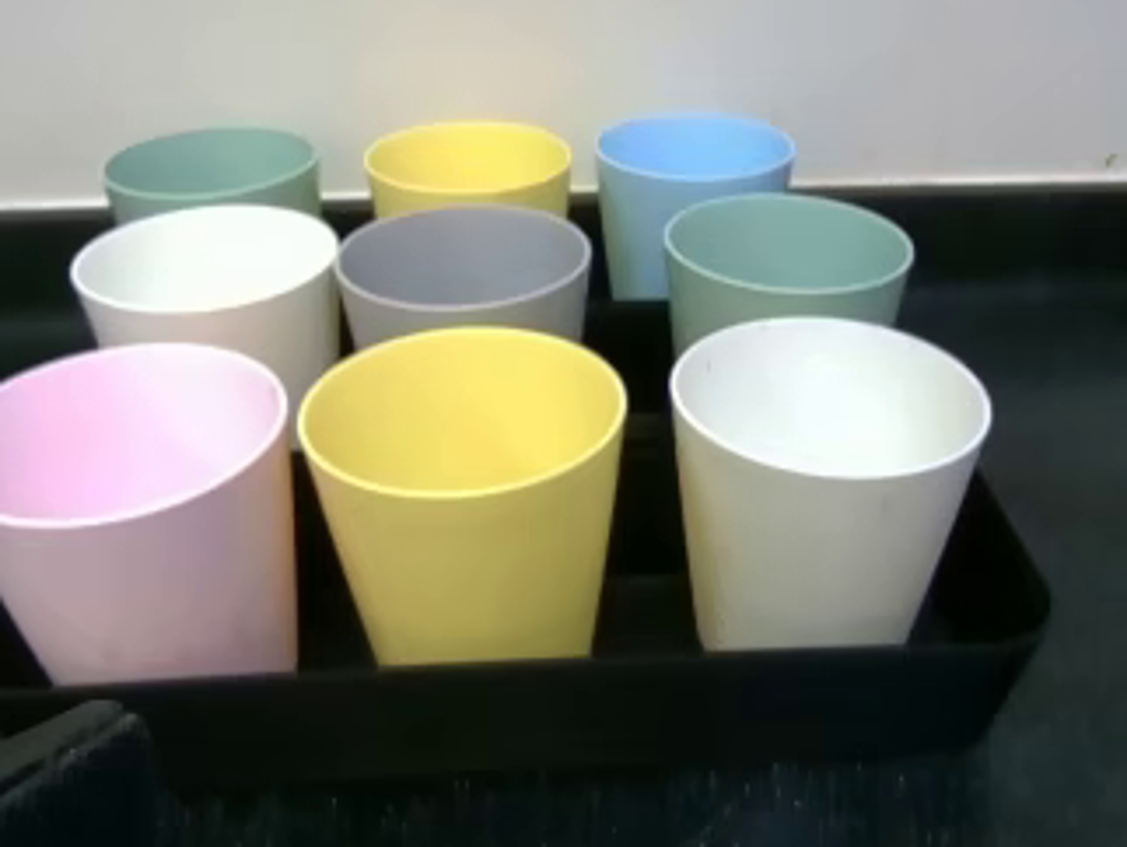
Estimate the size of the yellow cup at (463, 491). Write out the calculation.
Actual size ≈ 8.4 cm
Edges: (463, 330), (463, 659)
Size in the image = 659 - 330 = 329 px
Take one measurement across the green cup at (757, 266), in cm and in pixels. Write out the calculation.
Actual size ≈ 7.5 cm
Edges: (669, 279), (911, 246)
Size in the image = √((911 - 669)² + (279 - 246)²) = 244 px
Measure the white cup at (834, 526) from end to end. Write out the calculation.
Actual size ≈ 8.3 cm
Edges: (828, 321), (838, 647)
Size in the image = √((838 - 828)² + (647 - 321)²) = 326 px
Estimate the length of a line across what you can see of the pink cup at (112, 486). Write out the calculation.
Actual size ≈ 8.1 cm
Edges: (103, 350), (125, 679)
Size in the image = √((125 - 103)² + (679 - 350)²) = 330 px
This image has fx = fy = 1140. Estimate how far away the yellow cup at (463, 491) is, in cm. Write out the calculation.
Depth = focal length × actual size / size in the image = 1140 × 8.4 / 329 = 29.1 cm
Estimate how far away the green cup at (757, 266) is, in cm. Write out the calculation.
Depth = focal length × actual size / size in the image = 1140 × 7.5 / 244 = 35.0 cm
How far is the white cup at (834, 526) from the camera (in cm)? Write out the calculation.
Depth = focal length × actual size / size in the image = 1140 × 8.3 / 326 = 29.0 cm
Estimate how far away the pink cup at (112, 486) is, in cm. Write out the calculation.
Depth = focal length × actual size / size in the image = 1140 × 8.1 / 330 = 28.0 cm
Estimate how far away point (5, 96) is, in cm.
44.4
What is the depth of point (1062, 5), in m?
0.46
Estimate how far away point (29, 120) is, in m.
0.45
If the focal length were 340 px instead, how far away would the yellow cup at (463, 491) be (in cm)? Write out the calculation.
Depth = focal length × actual size / size in the image = 340 × 8.4 / 329 = 8.7 cm
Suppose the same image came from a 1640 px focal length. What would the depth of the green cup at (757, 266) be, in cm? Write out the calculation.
Depth = focal length × actual size / size in the image = 1640 × 7.5 / 244 = 50.4 cm
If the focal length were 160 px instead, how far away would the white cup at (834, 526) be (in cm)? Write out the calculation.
Depth = focal length × actual size / size in the image = 160 × 8.3 / 326 = 4.1 cm
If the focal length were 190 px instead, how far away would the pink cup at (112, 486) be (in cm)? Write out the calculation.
Depth = focal length × actual size / size in the image = 190 × 8.1 / 330 = 4.7 cm
